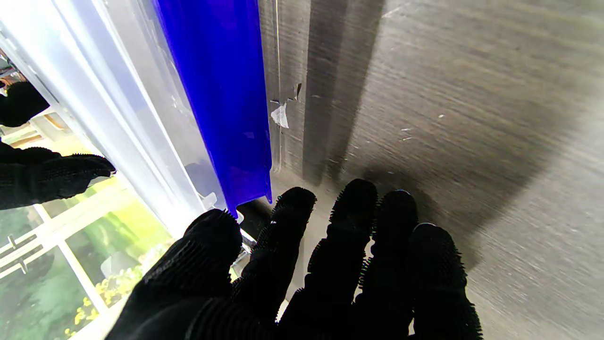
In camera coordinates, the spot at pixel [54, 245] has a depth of 50 cm.
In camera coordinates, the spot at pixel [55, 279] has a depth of 45 cm.
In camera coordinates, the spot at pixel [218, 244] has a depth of 9 cm.
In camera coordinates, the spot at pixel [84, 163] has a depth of 12 cm.
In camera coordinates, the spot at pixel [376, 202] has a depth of 12 cm.
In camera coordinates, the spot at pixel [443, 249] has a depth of 10 cm.
